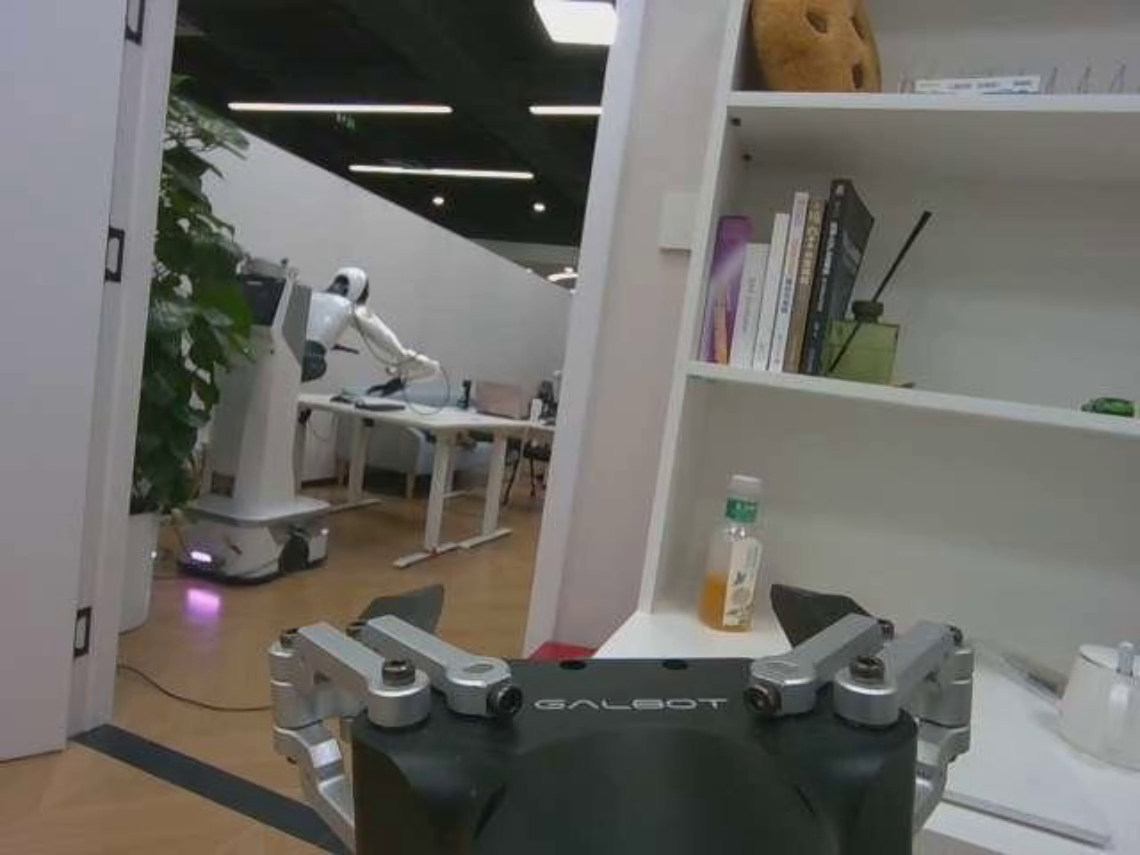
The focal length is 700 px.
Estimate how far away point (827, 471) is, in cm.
108.0
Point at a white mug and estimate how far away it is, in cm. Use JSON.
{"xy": [1101, 695], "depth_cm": 69.2}
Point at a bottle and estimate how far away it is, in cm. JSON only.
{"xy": [734, 551], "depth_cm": 89.8}
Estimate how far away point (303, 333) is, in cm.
290.2
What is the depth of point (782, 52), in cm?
86.5
